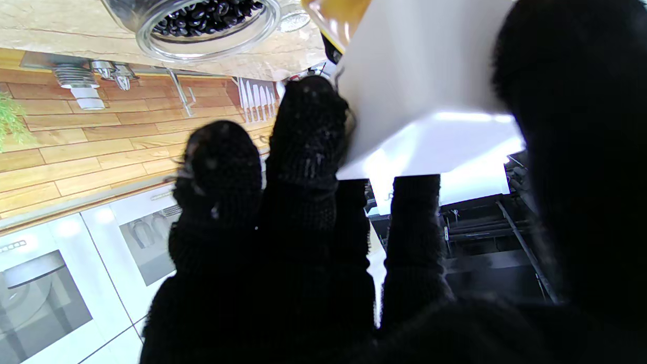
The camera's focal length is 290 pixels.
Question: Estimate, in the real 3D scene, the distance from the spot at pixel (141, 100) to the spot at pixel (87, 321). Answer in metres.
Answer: Best guess: 0.443 metres.

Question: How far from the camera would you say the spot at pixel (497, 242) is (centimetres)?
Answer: It's roughly 450.5 centimetres from the lens.

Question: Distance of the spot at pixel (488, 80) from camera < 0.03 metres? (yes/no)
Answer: No

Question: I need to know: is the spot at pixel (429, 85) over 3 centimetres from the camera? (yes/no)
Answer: Yes

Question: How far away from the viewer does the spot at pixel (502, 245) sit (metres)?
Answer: Somewhere near 4.456 metres.

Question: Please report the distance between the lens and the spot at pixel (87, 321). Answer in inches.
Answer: Its depth is about 17.2 inches.

